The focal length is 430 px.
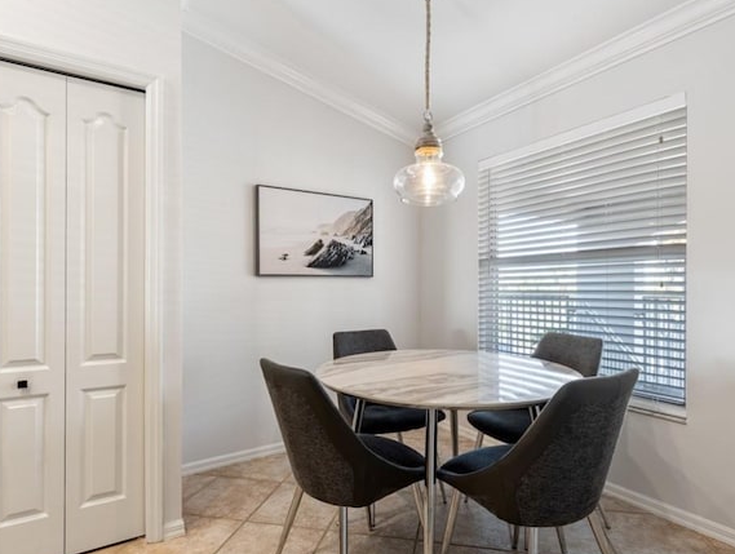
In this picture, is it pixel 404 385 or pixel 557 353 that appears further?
pixel 557 353

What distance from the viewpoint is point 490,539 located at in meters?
2.04

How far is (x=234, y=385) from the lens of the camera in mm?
2954

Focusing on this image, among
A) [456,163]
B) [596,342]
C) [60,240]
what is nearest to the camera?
[60,240]

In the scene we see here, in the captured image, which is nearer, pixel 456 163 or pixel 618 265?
pixel 618 265

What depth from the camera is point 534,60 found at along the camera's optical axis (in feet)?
8.80

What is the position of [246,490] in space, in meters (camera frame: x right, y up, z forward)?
(-0.73, -1.28, 2.56)

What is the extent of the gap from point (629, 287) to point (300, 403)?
203 cm

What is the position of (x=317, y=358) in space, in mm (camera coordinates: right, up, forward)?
(-388, -631, 3301)

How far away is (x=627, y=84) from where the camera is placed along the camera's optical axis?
2417 millimetres

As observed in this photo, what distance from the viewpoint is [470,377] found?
5.97 feet

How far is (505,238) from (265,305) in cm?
185

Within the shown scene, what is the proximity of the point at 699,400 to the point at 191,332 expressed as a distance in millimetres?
2881

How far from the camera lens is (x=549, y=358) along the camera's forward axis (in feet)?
8.10

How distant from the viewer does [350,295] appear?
11.4 ft

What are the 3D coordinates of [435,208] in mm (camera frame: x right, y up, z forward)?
(603, 600, 3739)

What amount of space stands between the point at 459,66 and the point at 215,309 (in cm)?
229

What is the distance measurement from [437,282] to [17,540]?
10.0 ft

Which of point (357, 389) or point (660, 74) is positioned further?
point (660, 74)

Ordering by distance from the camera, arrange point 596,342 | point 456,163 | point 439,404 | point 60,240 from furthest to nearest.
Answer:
point 456,163, point 596,342, point 60,240, point 439,404

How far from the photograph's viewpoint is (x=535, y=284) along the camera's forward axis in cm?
299

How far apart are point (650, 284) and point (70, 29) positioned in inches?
122

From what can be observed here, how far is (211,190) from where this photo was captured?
2847mm
